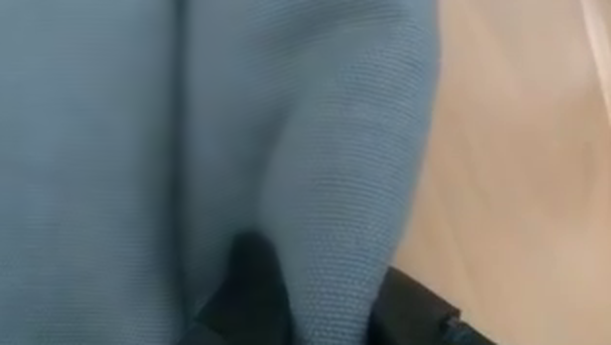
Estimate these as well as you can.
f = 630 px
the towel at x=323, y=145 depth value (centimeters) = 9
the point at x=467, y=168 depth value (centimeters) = 14
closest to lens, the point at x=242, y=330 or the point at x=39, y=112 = point at x=242, y=330
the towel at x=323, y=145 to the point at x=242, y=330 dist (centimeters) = 3
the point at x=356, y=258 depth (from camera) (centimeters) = 8
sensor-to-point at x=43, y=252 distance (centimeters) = 9
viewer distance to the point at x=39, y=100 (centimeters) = 10
